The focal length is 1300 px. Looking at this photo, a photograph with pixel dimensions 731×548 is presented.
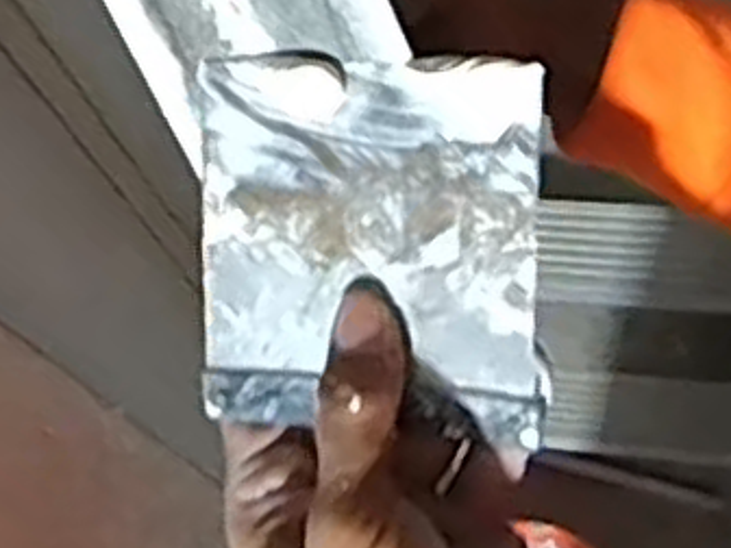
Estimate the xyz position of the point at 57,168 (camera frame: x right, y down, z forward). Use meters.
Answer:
(-0.183, -0.063, 0.774)

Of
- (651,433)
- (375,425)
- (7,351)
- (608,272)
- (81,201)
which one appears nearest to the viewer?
(375,425)

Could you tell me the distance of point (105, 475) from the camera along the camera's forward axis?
2.317ft

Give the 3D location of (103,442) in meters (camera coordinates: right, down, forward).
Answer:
(-0.140, 0.090, 0.698)

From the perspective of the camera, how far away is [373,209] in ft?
1.195

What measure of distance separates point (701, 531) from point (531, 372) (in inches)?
47.39

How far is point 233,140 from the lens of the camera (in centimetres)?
37.2

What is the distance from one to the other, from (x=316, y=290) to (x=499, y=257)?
0.056 metres

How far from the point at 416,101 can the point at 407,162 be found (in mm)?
17

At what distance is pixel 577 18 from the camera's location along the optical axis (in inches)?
17.50

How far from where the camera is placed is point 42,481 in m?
0.631

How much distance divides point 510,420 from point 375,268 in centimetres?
5.7

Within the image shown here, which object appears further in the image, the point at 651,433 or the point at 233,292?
the point at 651,433

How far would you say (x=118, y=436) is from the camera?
724 mm

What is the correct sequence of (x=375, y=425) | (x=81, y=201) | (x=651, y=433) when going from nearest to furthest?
1. (x=375, y=425)
2. (x=81, y=201)
3. (x=651, y=433)

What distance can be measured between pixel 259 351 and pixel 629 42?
174 millimetres

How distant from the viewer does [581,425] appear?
1.306 metres

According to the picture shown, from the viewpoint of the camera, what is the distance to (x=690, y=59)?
1.481 ft

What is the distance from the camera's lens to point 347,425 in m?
0.353

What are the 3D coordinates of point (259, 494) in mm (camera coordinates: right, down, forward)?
(-31, 64, 381)

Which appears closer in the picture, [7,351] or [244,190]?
[244,190]

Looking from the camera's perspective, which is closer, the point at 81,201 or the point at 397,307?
the point at 397,307

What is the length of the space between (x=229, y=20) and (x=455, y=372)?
0.381 feet
